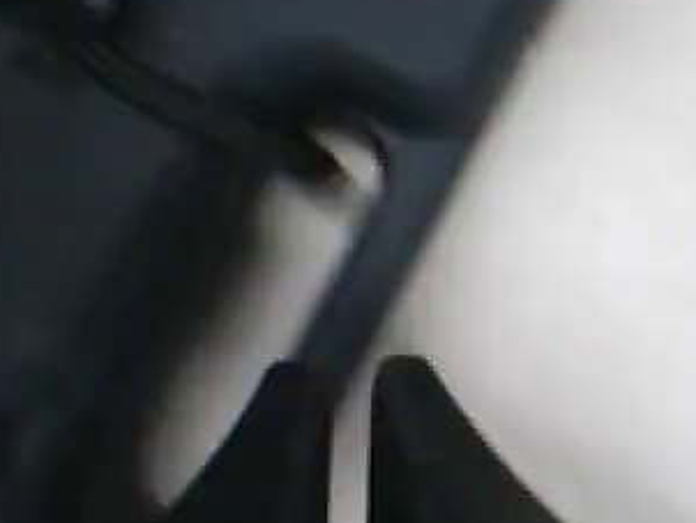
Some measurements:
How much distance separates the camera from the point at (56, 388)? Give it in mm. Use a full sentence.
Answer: The point at (56, 388) lies at roughly 200 millimeters from the camera.
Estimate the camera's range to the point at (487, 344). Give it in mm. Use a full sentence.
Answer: Along the camera's viewing axis, the point at (487, 344) is 253 millimeters out.
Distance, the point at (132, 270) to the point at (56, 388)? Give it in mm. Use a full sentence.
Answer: The point at (132, 270) and the point at (56, 388) are 24 millimeters apart.
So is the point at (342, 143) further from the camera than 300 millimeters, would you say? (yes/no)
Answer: No
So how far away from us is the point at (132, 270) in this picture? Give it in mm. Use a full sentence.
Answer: Relative to the camera, the point at (132, 270) sits at a depth of 200 millimeters.
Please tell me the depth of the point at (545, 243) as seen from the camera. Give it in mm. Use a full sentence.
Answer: The distance between the lens and the point at (545, 243) is 253 millimeters.
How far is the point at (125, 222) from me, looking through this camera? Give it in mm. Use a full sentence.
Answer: In this image, the depth of the point at (125, 222) is roughly 200 millimeters.
